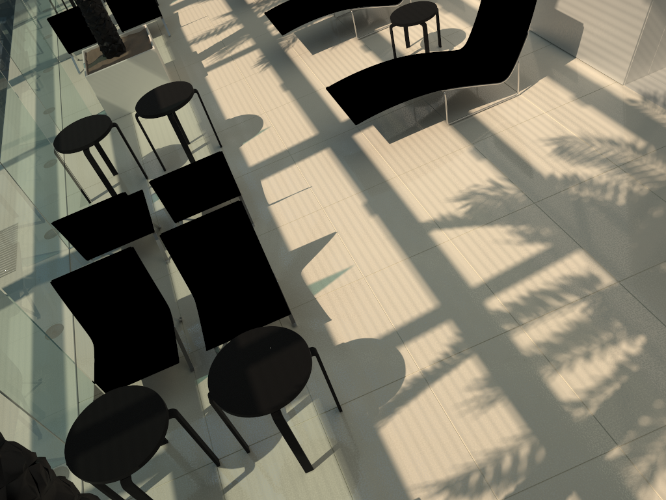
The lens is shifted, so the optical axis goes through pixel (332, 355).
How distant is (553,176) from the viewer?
5.14 m

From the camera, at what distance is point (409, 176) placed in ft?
18.5

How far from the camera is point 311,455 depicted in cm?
398

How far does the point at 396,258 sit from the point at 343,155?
1800mm

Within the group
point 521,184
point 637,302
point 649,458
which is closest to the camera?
point 649,458

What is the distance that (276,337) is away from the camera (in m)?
3.68

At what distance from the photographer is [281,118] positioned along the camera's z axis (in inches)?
272

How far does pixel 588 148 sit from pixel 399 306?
2.45 metres

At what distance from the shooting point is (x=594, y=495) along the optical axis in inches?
133

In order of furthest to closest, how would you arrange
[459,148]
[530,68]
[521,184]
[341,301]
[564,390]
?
[530,68] > [459,148] > [521,184] > [341,301] > [564,390]

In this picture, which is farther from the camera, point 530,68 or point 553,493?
point 530,68

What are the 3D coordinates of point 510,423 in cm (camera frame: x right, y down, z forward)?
(118, 45, 377)

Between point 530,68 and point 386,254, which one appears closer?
point 386,254

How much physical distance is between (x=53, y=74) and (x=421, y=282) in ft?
20.1

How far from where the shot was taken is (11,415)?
148 inches

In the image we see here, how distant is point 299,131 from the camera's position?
6.64 m

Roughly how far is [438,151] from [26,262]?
4065 mm

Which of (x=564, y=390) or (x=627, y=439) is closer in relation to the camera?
(x=627, y=439)

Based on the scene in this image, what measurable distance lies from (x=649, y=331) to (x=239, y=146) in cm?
492

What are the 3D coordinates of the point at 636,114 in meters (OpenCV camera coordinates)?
(2.88, -2.28, 5.38)

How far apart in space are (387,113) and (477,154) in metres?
1.39

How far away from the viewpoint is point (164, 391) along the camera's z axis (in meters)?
4.67

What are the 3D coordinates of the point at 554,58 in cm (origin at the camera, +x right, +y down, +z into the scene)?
(246, -329, 630)
